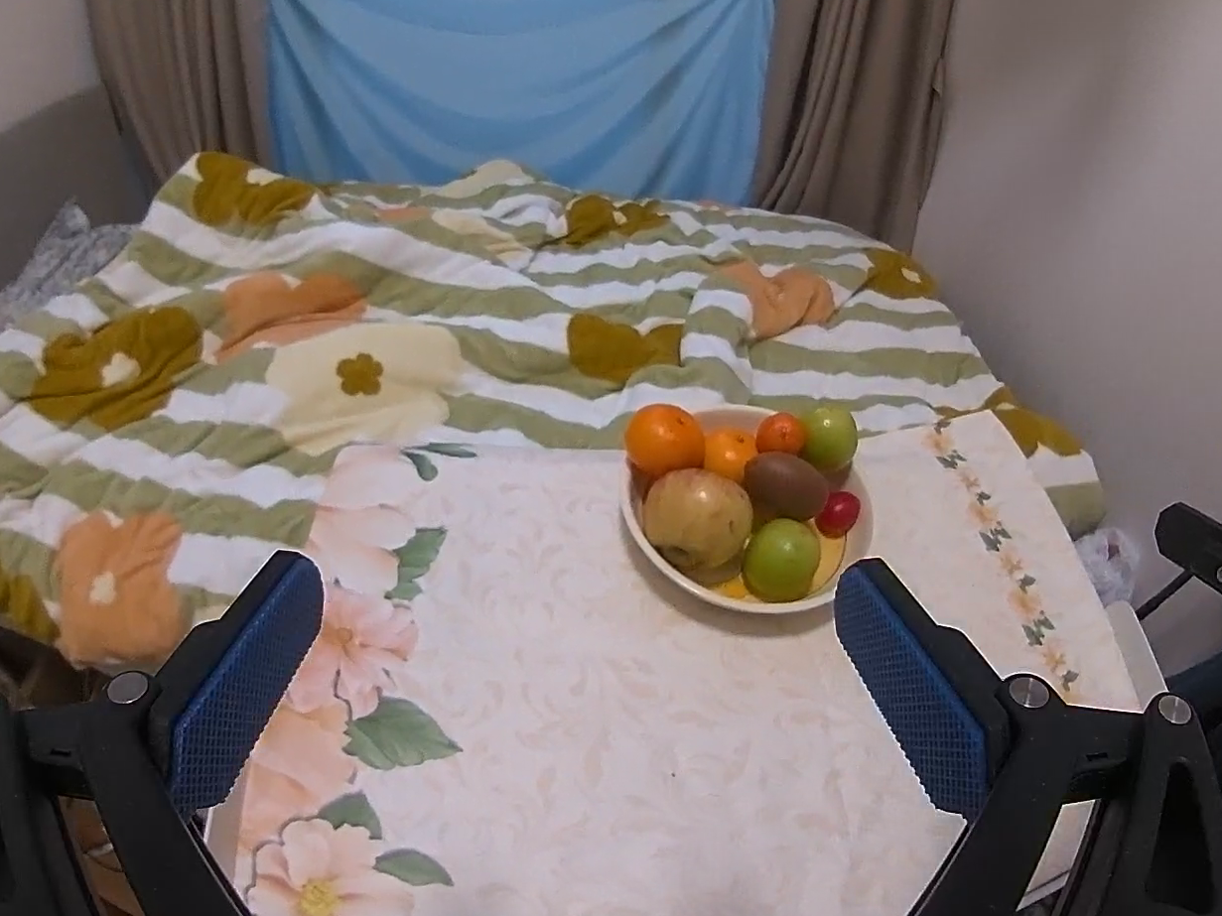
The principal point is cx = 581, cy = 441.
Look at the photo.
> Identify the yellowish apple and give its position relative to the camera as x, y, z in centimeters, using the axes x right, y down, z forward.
(7.3, 8.8, 37.4)
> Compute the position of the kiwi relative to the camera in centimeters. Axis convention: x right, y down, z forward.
(13.9, 7.0, 39.7)
